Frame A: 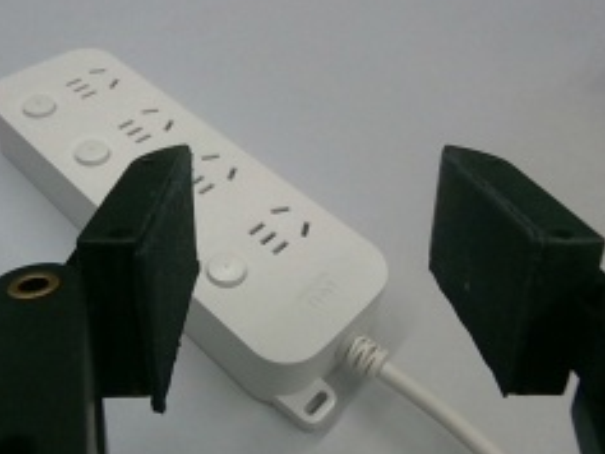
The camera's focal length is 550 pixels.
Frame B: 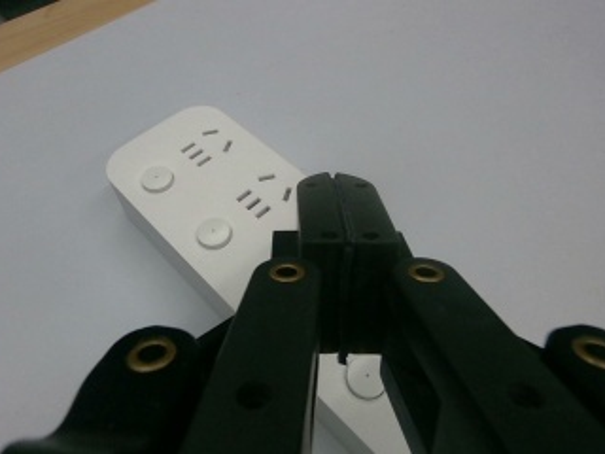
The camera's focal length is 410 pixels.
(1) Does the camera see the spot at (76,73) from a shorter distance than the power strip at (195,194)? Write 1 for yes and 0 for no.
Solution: 0
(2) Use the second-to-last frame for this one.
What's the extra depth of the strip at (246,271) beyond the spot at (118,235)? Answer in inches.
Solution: 5.0 inches.
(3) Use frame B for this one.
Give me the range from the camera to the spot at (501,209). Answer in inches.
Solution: 8.7 inches.
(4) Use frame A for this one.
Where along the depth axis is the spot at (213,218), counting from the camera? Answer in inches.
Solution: 8.6 inches.
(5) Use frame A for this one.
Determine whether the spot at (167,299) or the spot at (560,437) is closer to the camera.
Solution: The spot at (167,299).
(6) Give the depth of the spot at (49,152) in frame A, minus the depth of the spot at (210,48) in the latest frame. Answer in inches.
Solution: -2.8 inches.
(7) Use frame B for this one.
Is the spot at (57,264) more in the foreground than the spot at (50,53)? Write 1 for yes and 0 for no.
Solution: 1
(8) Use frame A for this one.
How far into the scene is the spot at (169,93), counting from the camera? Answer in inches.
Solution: 12.5 inches.
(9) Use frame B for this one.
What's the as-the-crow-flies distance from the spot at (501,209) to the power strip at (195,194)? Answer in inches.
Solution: 6.3 inches.
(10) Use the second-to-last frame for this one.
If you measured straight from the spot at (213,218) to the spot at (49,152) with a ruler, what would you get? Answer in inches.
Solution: 3.1 inches.
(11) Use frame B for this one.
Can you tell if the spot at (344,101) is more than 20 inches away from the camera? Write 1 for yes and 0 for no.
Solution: 0
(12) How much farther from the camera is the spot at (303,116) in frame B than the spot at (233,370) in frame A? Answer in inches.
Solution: 2.2 inches.
